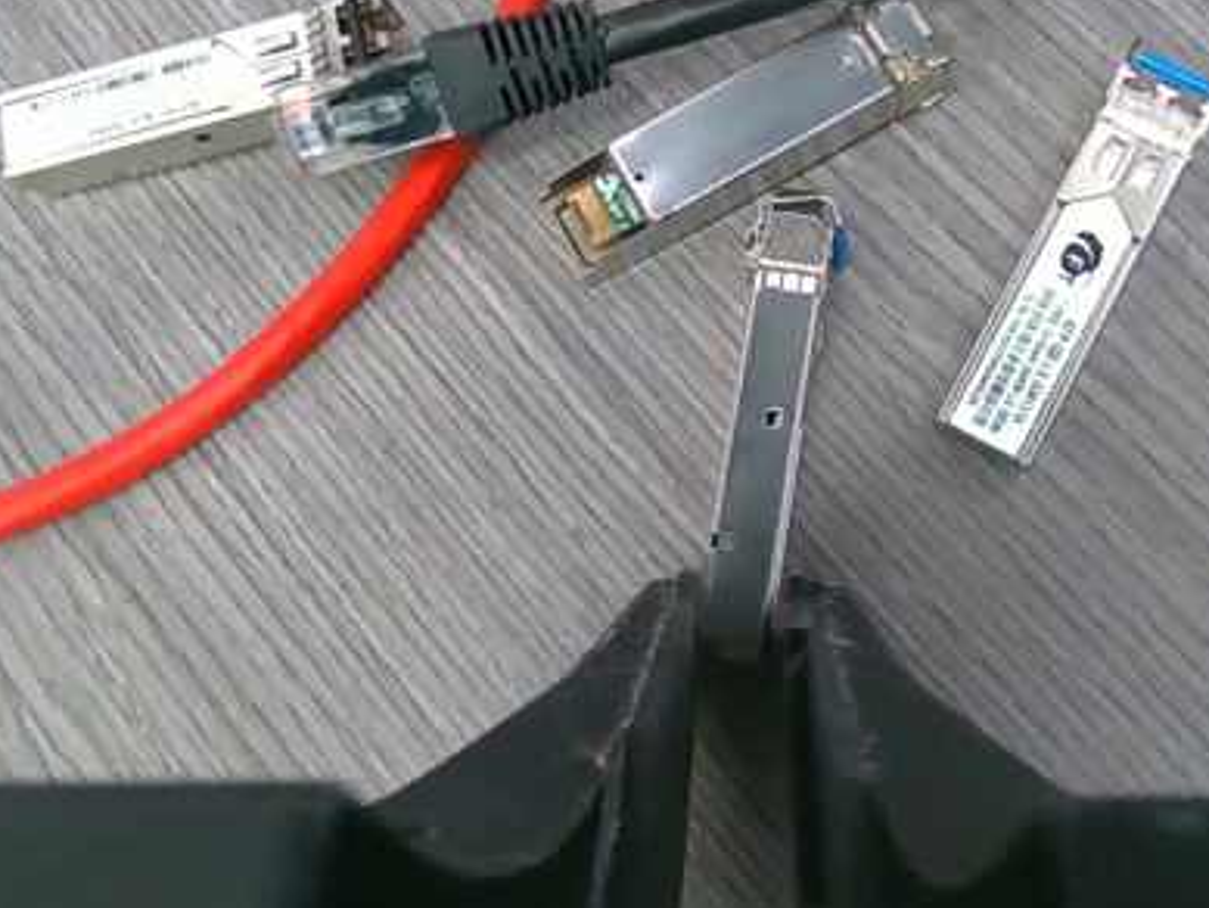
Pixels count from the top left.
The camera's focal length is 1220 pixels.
Measure the metal connector at pixel [871, 66] for me, longest side. Measure in cm. Use a full sentence.
Answer: At its longest, the metal connector at pixel [871, 66] measures roughly 5 cm.
